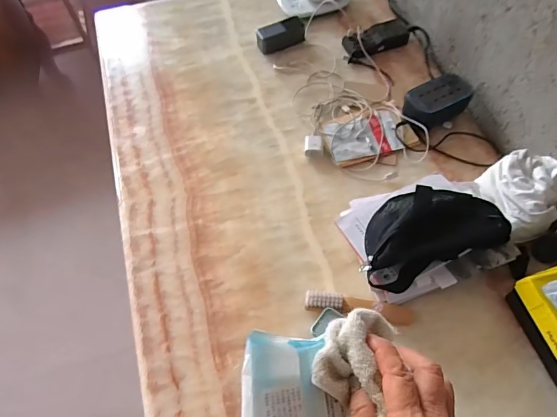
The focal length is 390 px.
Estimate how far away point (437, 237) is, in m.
0.73
